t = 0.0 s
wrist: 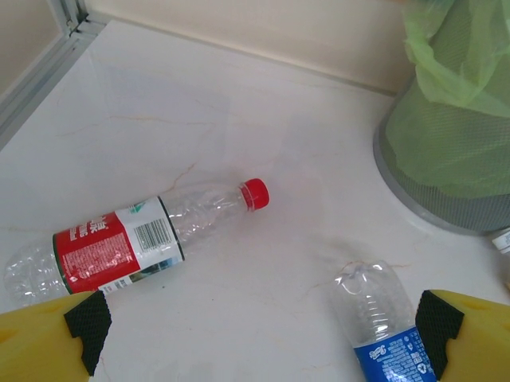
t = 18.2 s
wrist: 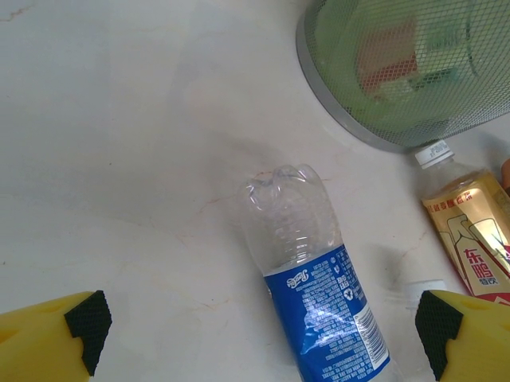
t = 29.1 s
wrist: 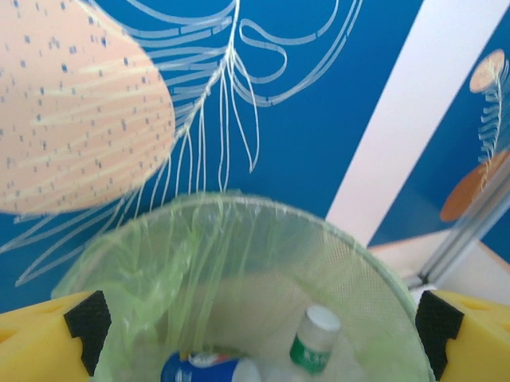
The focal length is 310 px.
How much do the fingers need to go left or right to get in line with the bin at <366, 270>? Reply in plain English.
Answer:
Roughly 0.103 m to the right.
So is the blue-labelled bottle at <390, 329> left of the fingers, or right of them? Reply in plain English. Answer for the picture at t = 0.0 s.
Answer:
Should be right.
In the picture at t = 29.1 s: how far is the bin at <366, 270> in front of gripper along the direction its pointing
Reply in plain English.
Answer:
About 0.165 m.
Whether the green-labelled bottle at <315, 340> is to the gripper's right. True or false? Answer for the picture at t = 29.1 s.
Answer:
true
